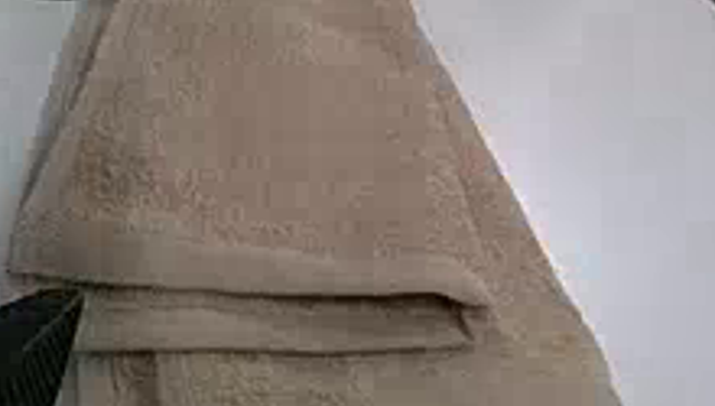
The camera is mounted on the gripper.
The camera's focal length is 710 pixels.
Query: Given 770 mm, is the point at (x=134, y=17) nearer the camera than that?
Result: Yes.
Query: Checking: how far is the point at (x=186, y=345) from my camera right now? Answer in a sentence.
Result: Looking through the camera, the point at (x=186, y=345) is about 216 mm away.
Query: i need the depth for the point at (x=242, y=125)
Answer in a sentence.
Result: The depth of the point at (x=242, y=125) is 290 mm.
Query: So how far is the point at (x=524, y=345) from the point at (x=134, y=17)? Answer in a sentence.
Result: The direct distance between the point at (x=524, y=345) and the point at (x=134, y=17) works out to 227 mm.
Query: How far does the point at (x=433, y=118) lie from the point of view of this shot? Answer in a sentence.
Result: Relative to the camera, the point at (x=433, y=118) sits at a depth of 317 mm.
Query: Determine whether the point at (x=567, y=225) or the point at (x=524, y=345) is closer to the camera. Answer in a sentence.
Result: Between the point at (x=567, y=225) and the point at (x=524, y=345), the one closer to the camera is the point at (x=524, y=345).
